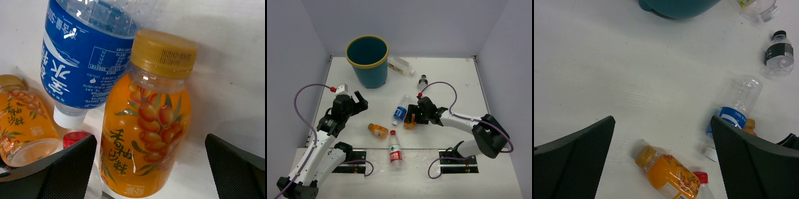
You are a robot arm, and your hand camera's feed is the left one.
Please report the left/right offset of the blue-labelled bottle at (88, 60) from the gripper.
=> Left by 40 mm.
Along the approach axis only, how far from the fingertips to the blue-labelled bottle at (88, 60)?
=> 23 mm.
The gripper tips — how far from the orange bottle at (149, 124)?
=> 40 mm.
